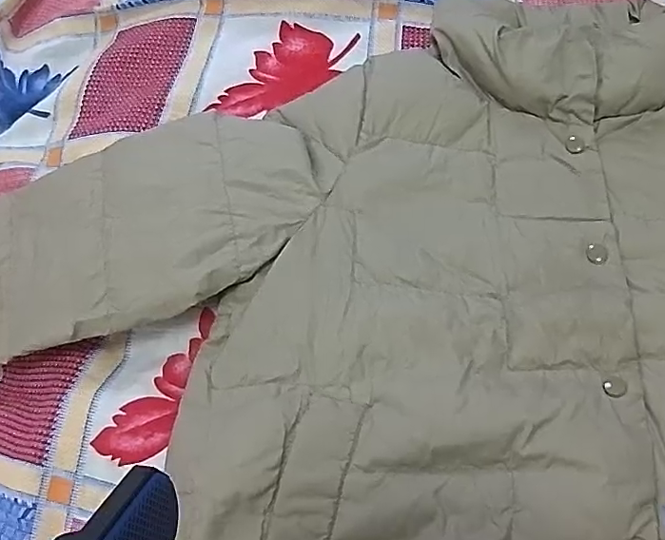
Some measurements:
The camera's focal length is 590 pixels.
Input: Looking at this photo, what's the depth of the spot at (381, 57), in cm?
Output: 47.9 centimeters.
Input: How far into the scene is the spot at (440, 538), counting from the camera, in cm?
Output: About 29.6 centimeters from the camera.
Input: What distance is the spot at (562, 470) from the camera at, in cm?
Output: 29.8 centimeters.
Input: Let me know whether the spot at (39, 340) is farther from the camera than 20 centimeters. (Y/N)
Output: Y
